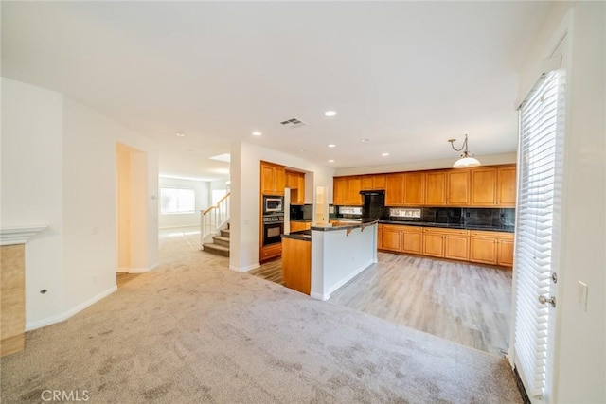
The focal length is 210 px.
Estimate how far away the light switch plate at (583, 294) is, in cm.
96.4
